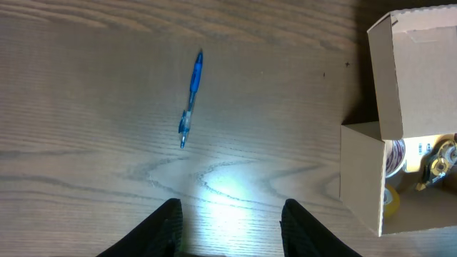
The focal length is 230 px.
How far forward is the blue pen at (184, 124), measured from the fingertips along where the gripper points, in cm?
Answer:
24.5 cm in the pointing direction.
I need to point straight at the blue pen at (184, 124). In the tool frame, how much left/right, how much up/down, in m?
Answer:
Go 0.068 m left and 0.076 m down.
